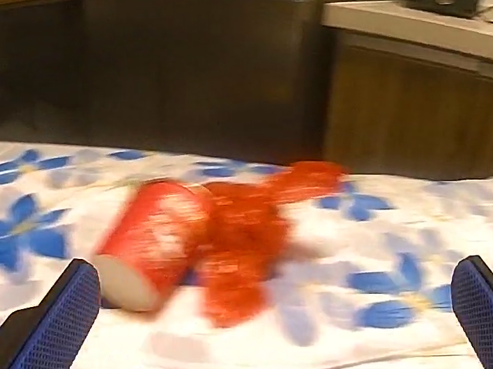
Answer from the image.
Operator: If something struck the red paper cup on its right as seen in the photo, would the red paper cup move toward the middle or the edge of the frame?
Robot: the edge
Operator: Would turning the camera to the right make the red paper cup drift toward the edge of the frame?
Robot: yes
